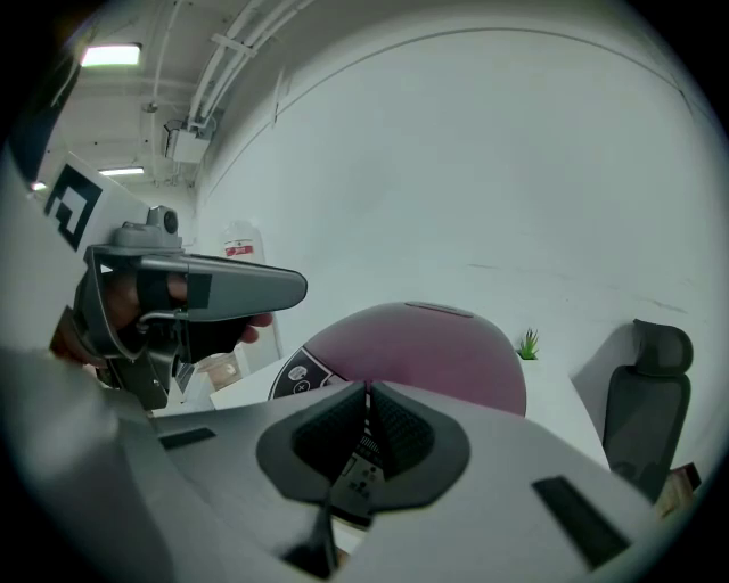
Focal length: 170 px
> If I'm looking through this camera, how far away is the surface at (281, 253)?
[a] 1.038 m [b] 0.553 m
[a] 1.038 m
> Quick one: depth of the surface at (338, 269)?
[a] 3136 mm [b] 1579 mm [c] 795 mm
[c] 795 mm
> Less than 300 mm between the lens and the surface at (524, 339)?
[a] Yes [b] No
[b] No
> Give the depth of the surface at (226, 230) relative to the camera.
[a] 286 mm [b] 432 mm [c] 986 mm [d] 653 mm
[c] 986 mm
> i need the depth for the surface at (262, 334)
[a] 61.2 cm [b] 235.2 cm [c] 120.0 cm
[c] 120.0 cm
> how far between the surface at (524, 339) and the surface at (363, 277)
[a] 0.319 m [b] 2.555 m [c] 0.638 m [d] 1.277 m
[c] 0.638 m
